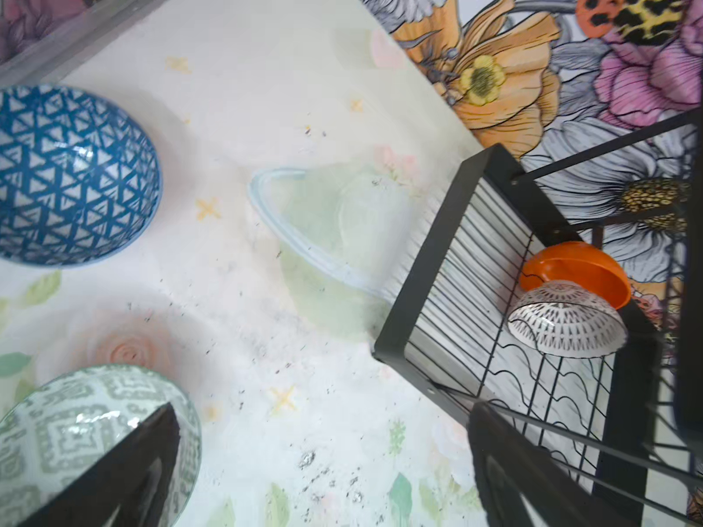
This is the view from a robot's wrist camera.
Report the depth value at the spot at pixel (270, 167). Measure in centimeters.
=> 30.3 cm, roughly.
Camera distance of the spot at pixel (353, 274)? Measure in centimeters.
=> About 33.7 cm from the camera.
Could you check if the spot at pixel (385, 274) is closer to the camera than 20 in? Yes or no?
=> yes
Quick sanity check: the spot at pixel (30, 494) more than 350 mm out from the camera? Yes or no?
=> no
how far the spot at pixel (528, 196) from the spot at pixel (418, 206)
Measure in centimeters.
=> About 15.4 cm, straight-line.
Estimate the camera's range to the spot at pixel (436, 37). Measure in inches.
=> Roughly 16.0 in.
